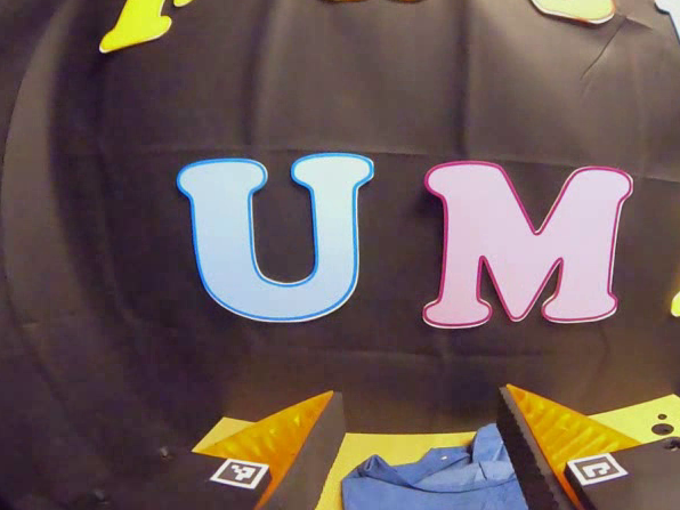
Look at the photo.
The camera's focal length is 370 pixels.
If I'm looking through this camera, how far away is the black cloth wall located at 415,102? Somewhere near 52.9 centimeters.
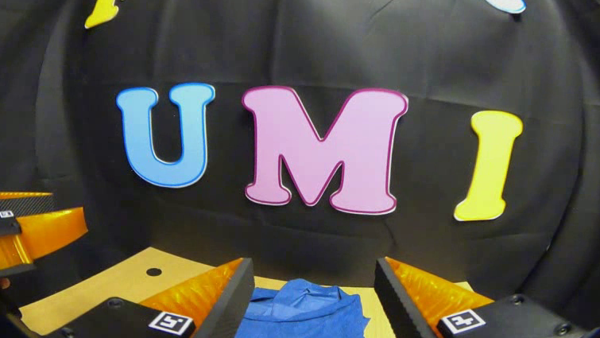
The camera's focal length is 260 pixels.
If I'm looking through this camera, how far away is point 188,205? Somewhere near 67.0 centimeters.
